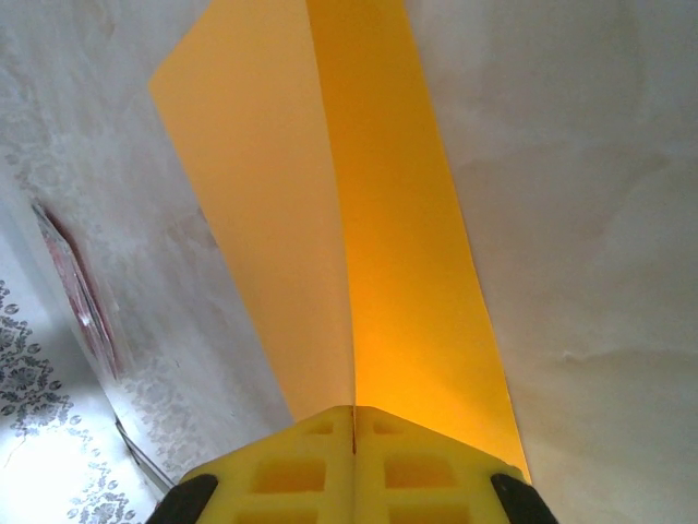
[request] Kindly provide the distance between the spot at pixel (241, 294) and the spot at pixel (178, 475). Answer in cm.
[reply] 38.1 cm
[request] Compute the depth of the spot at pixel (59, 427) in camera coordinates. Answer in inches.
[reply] 23.3 in
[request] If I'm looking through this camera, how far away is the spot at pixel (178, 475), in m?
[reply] 0.446 m
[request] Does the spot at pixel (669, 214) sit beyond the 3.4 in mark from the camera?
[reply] no
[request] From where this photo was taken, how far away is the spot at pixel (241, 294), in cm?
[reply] 15.8 cm
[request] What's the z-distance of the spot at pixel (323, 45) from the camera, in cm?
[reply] 8.3 cm
